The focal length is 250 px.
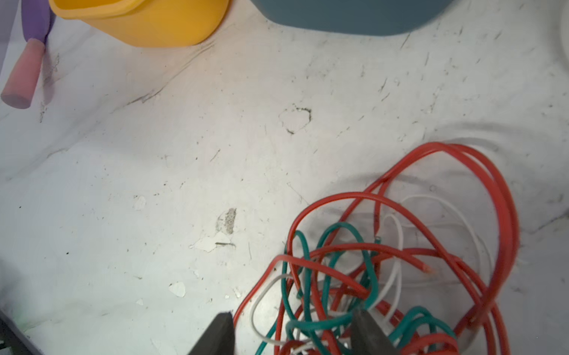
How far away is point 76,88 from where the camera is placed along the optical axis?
31.2 centimetres

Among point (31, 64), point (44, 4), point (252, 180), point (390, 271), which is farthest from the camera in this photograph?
point (44, 4)

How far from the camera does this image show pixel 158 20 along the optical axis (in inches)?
7.38

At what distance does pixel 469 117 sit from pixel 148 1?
0.206m

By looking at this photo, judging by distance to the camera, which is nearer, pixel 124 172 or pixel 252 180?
pixel 252 180

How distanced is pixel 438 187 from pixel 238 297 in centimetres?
14.4

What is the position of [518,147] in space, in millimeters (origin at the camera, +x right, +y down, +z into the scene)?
(115, -14, 122)

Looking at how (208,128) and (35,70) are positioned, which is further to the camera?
(35,70)

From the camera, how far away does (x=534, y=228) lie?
0.379ft

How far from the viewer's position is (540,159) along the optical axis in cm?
11.8

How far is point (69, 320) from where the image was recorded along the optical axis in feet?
0.850

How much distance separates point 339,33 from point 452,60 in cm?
7.2

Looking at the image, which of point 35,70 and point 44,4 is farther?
point 44,4

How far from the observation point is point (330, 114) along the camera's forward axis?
16.7 cm

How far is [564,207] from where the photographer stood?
0.367ft

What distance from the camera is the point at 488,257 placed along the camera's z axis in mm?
121

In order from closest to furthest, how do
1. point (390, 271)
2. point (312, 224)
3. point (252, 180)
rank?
point (390, 271)
point (312, 224)
point (252, 180)

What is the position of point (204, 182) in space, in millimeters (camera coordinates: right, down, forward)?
(-65, 4, 206)

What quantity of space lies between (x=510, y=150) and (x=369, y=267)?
0.291ft

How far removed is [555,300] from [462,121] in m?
0.087

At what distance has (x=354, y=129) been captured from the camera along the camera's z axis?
0.520 feet

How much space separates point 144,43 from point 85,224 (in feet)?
0.599

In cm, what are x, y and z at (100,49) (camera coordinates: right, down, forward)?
(-21.3, -13.9, 30.0)
